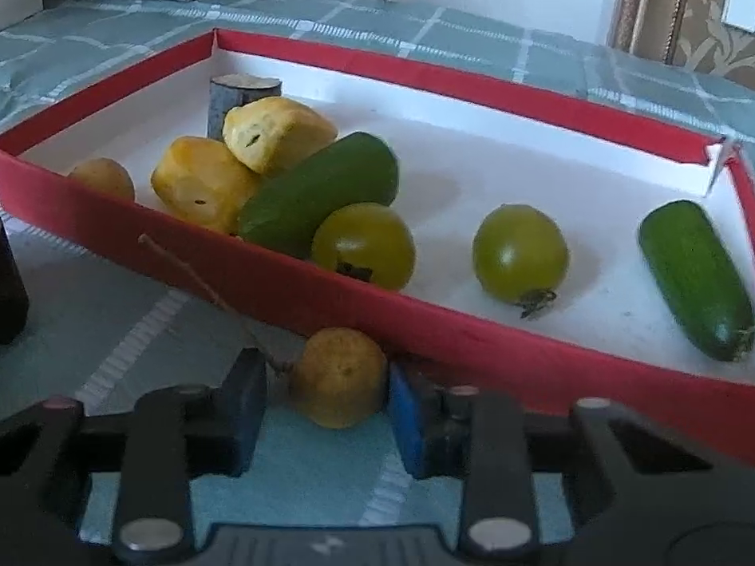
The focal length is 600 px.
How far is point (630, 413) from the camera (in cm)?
8.0
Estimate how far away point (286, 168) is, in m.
0.235
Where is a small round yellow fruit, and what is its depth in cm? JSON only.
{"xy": [340, 376], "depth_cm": 13.2}
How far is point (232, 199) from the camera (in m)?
0.219
